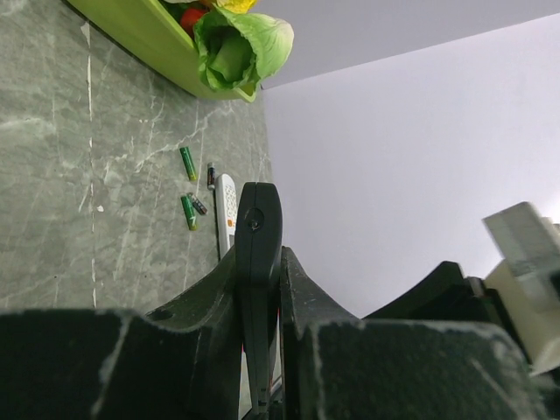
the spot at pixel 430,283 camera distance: 221 millimeters
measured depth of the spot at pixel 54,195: 242 millimeters
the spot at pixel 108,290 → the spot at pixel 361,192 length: 680 millimeters
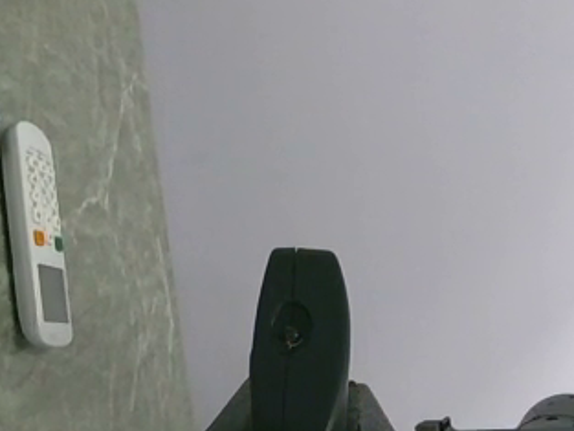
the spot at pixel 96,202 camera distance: 634 millimeters
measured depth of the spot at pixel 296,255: 105 millimeters
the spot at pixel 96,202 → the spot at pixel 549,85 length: 531 millimeters
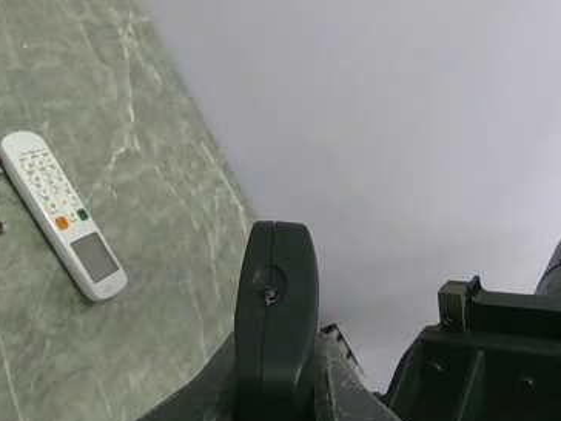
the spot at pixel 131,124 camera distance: 666 millimeters
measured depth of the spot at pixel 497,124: 740 millimeters
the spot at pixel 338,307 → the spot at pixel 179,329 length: 341 millimeters
